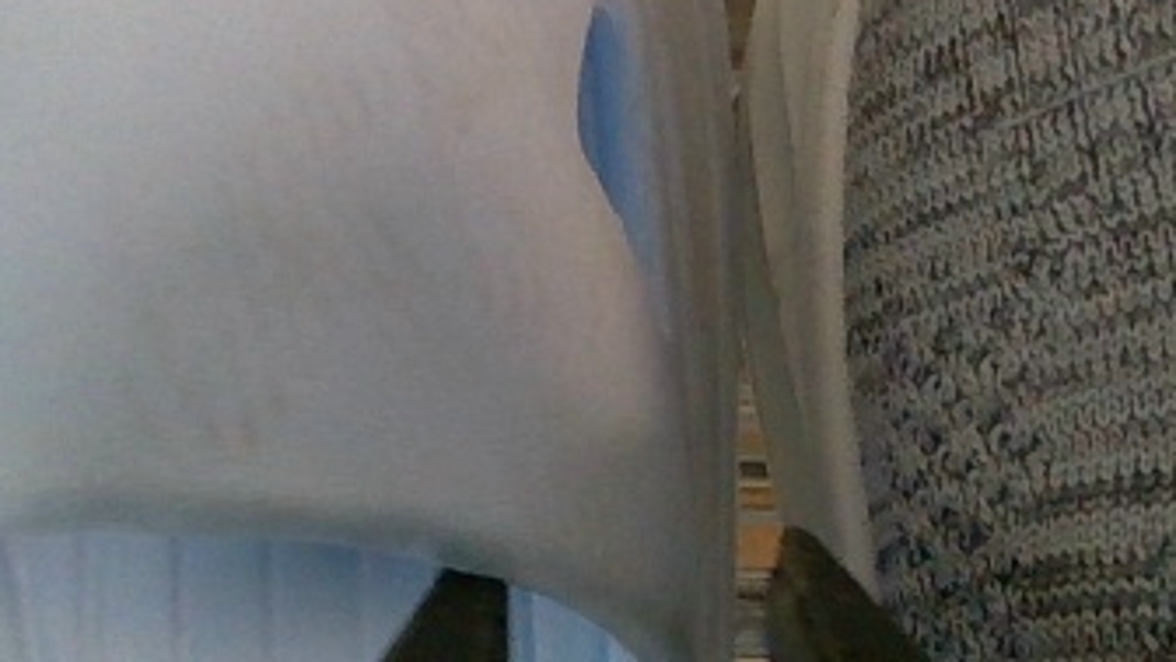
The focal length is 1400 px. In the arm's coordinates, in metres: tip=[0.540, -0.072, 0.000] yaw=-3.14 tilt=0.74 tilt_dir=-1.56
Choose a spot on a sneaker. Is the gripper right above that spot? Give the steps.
Sneaker: at (1156, 173)
Going straight down, the gripper lands at: (634, 570)
Error right in the image ≈ 0.036 m
Error up in the image ≈ 0.028 m
Image right, in the arm's axes = (cos(yaw), sin(yaw)) = (cos(-3.14), sin(-3.14)) = (-1.000, -0.002)
Image up, in the arm's axes = (-sin(yaw), cos(yaw)) = (0.002, -1.000)
Move = error right · image right + error up · image up = 0.036 · (-1.000, -0.002) + 0.028 · (0.002, -1.000) = (-0.036, -0.028) m
Target = tip + move = (0.540, -0.072) + (-0.036, -0.028) = (0.504, -0.100) m
Distance to move = √((-0.036)² + (-0.028)²) = 0.046 m
Lined up (within 0.02 m)? 0.046 ≥ 0.02, so no
